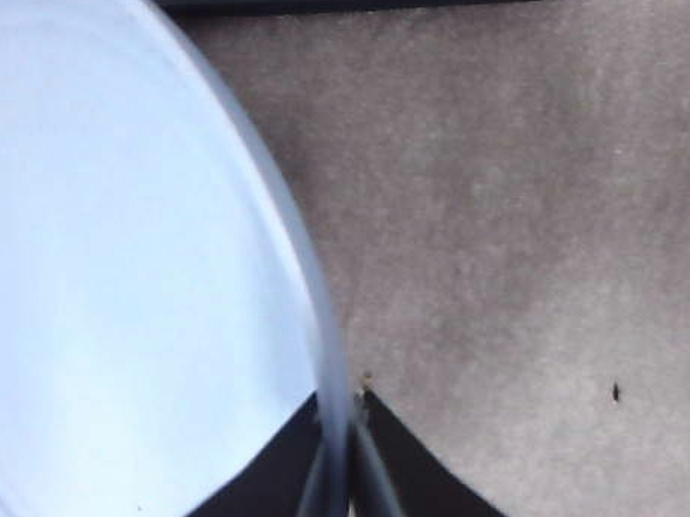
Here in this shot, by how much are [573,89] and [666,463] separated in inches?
4.89

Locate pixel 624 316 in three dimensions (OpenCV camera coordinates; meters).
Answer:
(0.090, 0.019, 0.219)

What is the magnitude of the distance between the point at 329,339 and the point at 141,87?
8.0 cm

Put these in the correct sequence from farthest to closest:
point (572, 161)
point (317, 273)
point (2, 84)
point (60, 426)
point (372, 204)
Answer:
1. point (372, 204)
2. point (572, 161)
3. point (60, 426)
4. point (2, 84)
5. point (317, 273)

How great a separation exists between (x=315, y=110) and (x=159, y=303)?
108mm

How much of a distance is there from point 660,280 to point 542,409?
56 millimetres

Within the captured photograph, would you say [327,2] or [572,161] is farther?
[327,2]

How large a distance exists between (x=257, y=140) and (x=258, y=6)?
0.155 metres

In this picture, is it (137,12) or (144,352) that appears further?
(144,352)

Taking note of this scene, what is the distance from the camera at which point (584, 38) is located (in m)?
0.226

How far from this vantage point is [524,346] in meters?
0.228

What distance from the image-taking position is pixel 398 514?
0.278 ft

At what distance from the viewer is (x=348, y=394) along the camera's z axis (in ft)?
0.378

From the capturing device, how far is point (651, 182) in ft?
0.714

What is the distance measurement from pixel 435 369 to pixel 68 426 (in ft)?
0.396

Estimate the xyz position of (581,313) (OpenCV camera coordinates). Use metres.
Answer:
(0.078, 0.018, 0.223)

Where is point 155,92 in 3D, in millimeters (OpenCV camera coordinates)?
(-43, -37, 154)

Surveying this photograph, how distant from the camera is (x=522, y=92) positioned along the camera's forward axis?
231 mm

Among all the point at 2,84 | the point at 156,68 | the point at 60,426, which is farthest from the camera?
the point at 60,426

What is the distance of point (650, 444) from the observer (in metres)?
0.214

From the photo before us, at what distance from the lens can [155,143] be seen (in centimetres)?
16.1

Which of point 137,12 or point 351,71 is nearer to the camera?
point 137,12

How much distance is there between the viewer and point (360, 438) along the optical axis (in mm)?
110
